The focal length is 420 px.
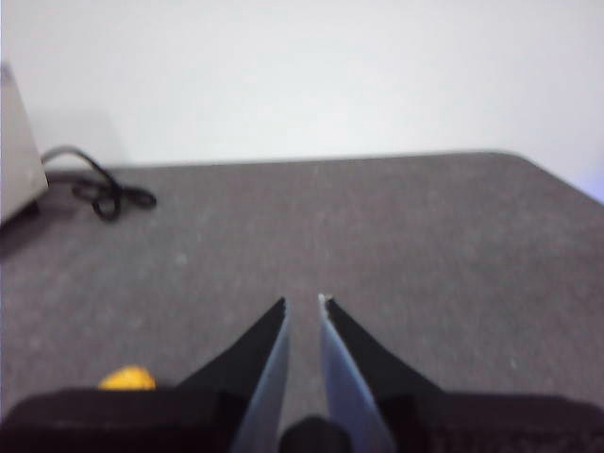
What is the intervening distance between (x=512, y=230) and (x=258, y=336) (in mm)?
472

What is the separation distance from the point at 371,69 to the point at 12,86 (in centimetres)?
50.9

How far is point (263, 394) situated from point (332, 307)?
0.131 ft

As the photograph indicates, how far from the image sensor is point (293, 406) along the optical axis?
281 millimetres

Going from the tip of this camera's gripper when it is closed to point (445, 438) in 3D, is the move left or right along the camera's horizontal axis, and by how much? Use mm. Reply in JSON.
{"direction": "right", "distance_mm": 17}

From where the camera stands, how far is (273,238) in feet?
1.640

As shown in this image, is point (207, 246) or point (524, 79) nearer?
point (207, 246)

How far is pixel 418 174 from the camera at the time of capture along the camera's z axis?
27.22 inches

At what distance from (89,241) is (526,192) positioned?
1.899 ft

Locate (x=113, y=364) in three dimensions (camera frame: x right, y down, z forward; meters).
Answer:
(-0.146, 0.104, 0.319)

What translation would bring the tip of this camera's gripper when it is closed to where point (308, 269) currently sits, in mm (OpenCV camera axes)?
(-1, 20, 301)

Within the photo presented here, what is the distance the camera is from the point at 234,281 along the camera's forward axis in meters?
0.418

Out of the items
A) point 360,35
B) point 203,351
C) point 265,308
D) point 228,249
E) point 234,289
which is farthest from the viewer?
point 360,35

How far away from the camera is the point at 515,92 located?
0.738 metres

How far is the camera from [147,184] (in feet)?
2.200

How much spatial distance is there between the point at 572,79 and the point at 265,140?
538mm

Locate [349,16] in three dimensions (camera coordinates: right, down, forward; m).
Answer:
(0.063, -0.330, 0.674)

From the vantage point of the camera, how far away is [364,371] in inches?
3.41

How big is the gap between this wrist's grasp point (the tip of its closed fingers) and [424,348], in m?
0.224

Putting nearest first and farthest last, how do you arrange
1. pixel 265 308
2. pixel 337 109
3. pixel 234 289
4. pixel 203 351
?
pixel 203 351 → pixel 265 308 → pixel 234 289 → pixel 337 109

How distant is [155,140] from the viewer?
2.466 ft

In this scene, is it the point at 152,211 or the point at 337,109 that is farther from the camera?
the point at 337,109

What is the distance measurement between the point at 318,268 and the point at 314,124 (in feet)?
1.261

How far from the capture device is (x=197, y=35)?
678 mm

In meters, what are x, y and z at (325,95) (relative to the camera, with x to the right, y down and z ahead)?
(0.027, -0.222, 0.728)

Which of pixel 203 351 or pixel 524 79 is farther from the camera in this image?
pixel 524 79

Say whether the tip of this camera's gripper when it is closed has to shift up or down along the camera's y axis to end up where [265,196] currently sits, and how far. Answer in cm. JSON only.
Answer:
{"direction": "up", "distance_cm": 6.7}
